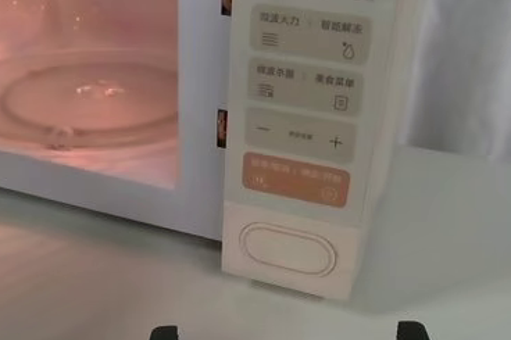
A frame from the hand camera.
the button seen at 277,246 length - 5.6 cm
